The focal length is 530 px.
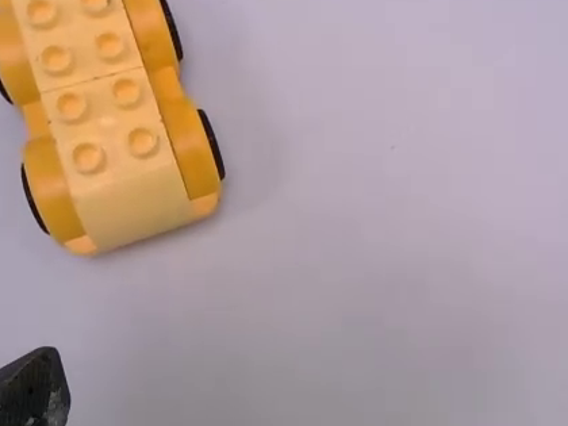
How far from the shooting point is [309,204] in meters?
0.205

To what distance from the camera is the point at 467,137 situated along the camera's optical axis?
8.57 inches

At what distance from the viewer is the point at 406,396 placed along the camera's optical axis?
0.652 ft

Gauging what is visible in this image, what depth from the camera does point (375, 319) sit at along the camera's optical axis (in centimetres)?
20.2

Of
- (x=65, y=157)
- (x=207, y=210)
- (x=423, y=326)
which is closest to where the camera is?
(x=65, y=157)

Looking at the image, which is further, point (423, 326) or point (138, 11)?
point (423, 326)

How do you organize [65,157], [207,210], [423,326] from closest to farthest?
[65,157], [207,210], [423,326]

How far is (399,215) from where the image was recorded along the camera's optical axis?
0.686 feet

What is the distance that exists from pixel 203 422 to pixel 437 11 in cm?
19.1

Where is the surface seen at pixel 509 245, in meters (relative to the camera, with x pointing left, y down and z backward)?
(-0.093, 0.013, -0.213)

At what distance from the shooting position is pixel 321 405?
195 mm

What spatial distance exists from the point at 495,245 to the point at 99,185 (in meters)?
0.151

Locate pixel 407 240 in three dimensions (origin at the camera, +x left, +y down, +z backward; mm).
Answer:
(-49, 11, -208)

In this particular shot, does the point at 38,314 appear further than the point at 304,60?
No

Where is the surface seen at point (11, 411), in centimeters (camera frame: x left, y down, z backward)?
(4.1, 3.0, -8.4)

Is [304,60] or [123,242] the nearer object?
[123,242]

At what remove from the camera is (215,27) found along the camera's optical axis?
0.694 ft

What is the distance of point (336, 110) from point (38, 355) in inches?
5.90

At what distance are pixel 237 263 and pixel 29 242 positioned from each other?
0.238ft

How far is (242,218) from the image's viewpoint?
0.661 feet

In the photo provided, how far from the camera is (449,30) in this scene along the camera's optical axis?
225 mm

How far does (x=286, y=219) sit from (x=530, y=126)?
0.116m

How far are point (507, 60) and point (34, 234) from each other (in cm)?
20.4
